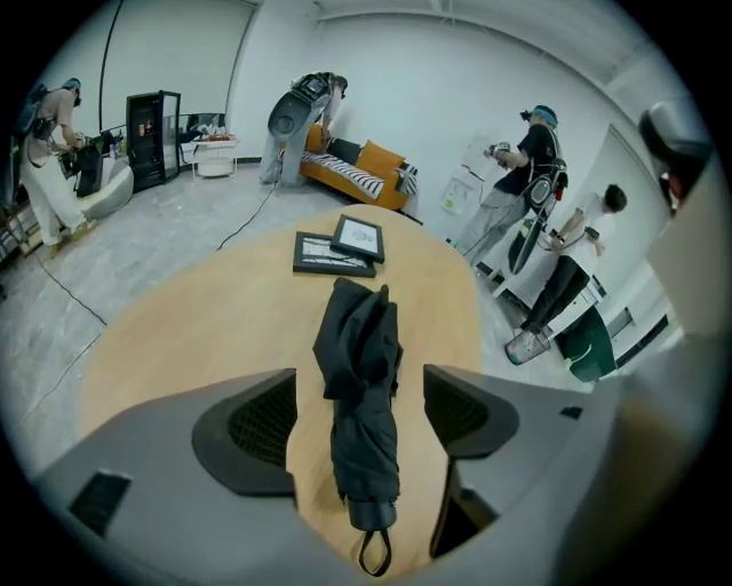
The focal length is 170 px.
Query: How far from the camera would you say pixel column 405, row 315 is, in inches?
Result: 11.0 in
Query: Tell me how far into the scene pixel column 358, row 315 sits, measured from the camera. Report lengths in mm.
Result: 155 mm
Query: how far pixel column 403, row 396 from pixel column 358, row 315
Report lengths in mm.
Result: 121 mm
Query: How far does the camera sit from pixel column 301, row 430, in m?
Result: 0.134 m
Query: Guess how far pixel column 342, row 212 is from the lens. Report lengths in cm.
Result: 48.3 cm
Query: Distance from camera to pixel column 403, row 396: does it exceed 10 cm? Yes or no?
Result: Yes
